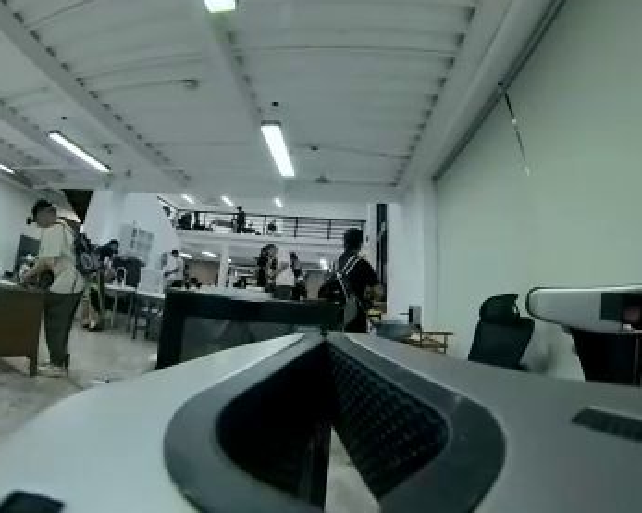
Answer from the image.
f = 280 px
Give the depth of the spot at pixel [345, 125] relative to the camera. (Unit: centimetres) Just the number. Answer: 281.9
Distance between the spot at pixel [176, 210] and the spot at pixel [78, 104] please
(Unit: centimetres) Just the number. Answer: 268.1
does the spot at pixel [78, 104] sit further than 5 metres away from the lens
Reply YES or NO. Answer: NO
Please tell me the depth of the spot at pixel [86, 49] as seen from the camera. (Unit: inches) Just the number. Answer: 63.4
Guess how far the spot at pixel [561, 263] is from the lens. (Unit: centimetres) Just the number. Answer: 128.0
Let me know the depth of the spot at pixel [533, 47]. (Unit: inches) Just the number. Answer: 46.9
